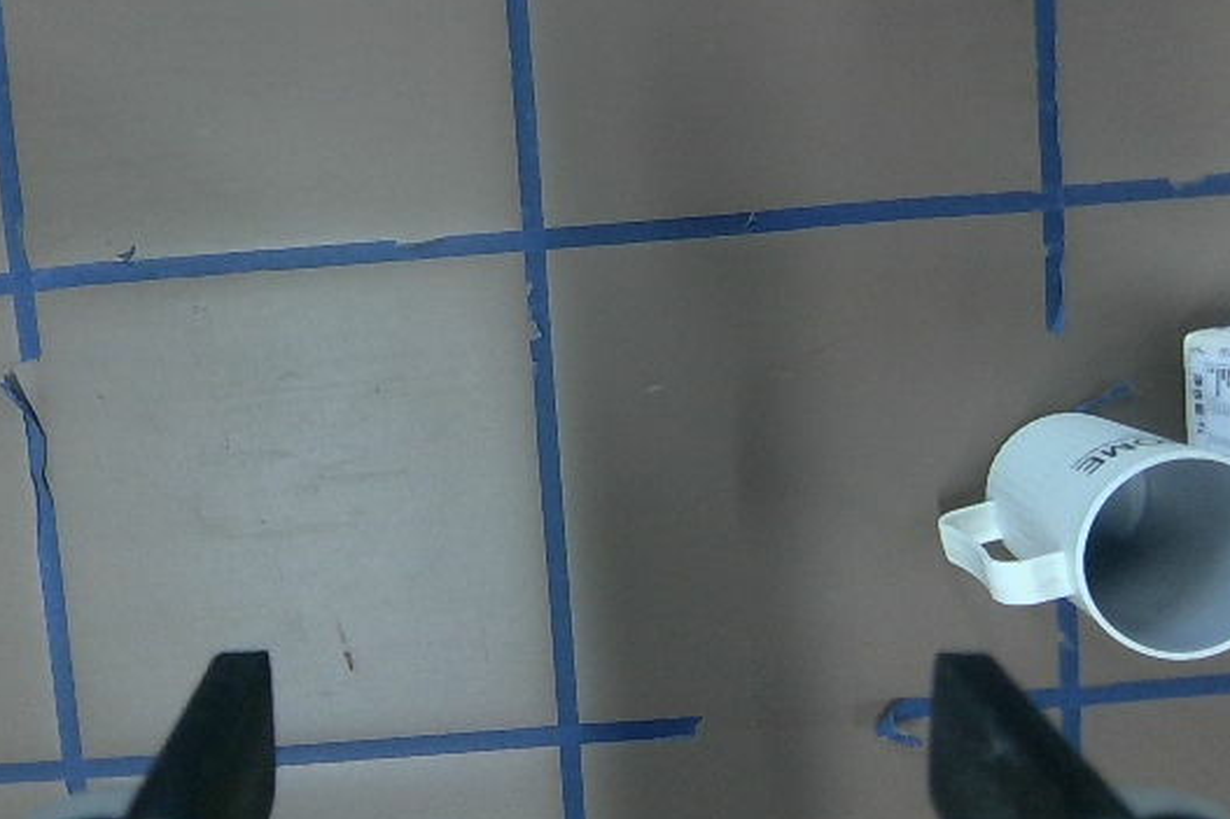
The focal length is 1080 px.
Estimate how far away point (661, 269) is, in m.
0.503
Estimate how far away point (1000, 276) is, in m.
0.502
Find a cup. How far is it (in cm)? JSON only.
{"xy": [1123, 521], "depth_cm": 50.7}
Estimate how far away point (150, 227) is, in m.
0.503
